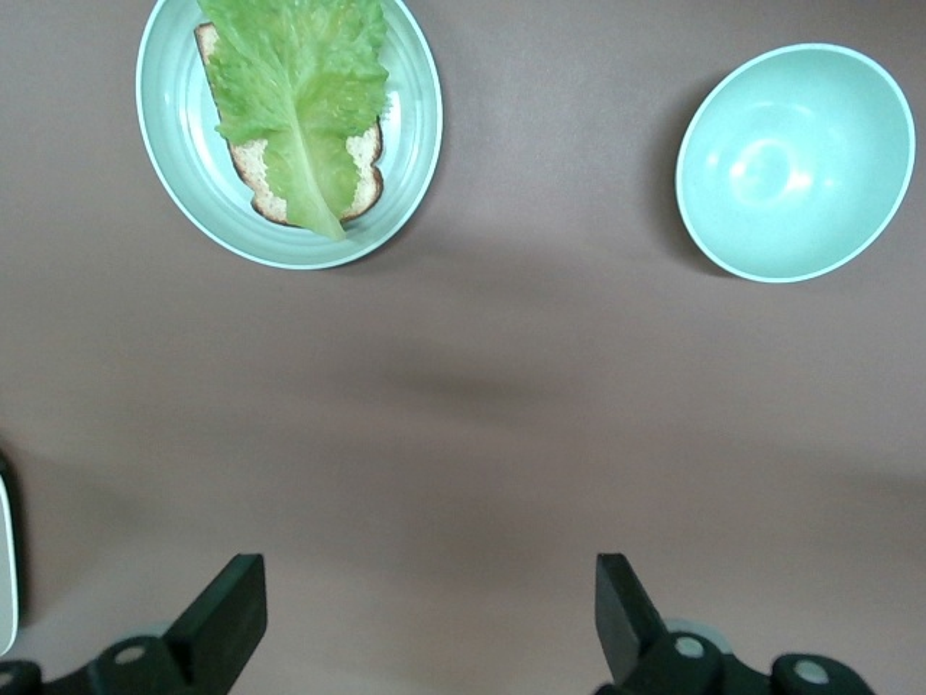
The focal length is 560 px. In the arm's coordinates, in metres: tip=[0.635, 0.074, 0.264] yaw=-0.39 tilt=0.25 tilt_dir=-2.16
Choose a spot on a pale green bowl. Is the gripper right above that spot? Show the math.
Pale green bowl: at (796, 158)
Spot straight below the gripper: (471, 319)
Error right in the picture ≈ 0.213 m
Error up in the picture ≈ 0.111 m
Picture right, in the arm's axes = (cos(yaw), sin(yaw)) = (cos(-0.39), sin(-0.39)) = (0.925, -0.380)
Picture up, in the arm's axes = (-sin(yaw), cos(yaw)) = (0.380, 0.925)
Move = error right × picture right + error up × picture up = 0.213 × (0.925, -0.380) + 0.111 × (0.380, 0.925) = (0.239, 0.022) m
New position = tip + move = (0.635, 0.074) + (0.239, 0.022) = (0.874, 0.096) m
Distance to move = √(0.239² + 0.022²) = 0.240 m
Lined up (within 0.02 m)? 0.240 ≥ 0.02, so no
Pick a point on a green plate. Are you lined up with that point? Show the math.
Green plate: at (178, 116)
Spot straight below the gripper: (471, 319)
Error right in the picture ≈ -0.195 m
Error up in the picture ≈ 0.145 m
Picture right, in the arm's axes = (cos(yaw), sin(yaw)) = (cos(-0.39), sin(-0.39)) = (0.925, -0.380)
Picture up, in the arm's axes = (-sin(yaw), cos(yaw)) = (0.380, 0.925)
Move = error right × picture right + error up × picture up = -0.195 × (0.925, -0.380) + 0.145 × (0.380, 0.925) = (-0.125, 0.208) m
New position = tip + move = (0.635, 0.074) + (-0.125, 0.208) = (0.510, 0.282) m
Distance to move = √((-0.125)² + 0.208²) = 0.243 m
Lined up (within 0.02 m)? 0.243 ≥ 0.02, so no
